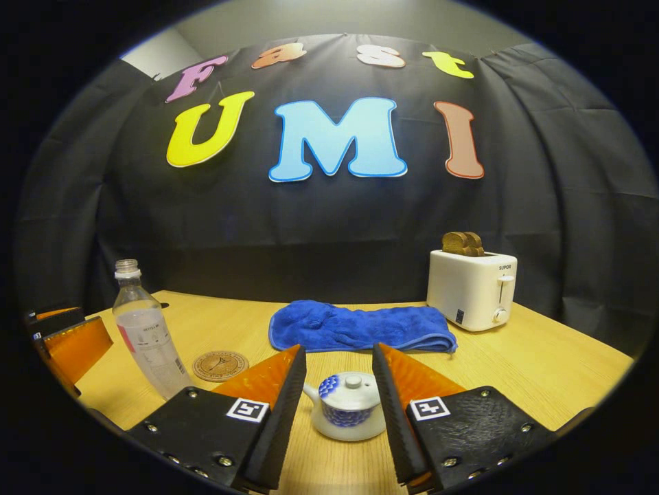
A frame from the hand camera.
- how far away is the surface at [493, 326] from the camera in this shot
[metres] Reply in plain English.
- Along the camera's viewing axis, the surface at [493, 326] is 0.301 metres out.
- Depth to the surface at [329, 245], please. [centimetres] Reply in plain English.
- The surface at [329, 245] sits 55.8 centimetres from the camera.
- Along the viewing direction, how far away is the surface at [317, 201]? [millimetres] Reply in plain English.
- From where the picture was taken, the surface at [317, 201] is about 556 millimetres away.
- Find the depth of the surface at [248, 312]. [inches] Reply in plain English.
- The surface at [248, 312] is at a depth of 19.2 inches.
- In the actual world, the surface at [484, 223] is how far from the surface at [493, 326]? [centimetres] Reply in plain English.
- Going straight from the surface at [484, 223] to the surface at [493, 326] covers 39.6 centimetres.
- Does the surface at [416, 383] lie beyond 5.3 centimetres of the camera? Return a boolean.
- True
